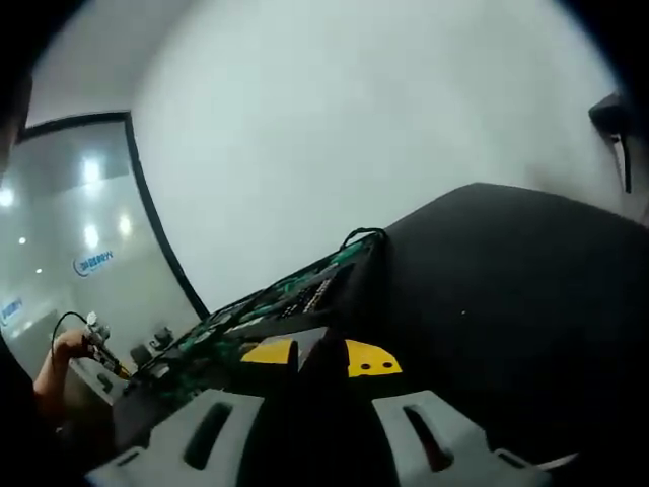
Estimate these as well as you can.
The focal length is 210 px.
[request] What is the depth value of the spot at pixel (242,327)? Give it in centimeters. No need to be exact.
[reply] 26 centimeters
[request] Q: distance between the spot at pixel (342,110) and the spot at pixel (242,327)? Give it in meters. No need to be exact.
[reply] 0.55 meters
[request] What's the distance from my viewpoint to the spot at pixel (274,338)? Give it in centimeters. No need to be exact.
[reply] 17 centimeters
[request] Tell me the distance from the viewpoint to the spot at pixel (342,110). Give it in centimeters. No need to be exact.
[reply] 49 centimeters
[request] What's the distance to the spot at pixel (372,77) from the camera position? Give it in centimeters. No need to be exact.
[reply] 43 centimeters
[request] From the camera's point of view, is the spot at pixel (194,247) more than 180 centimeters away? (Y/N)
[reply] N
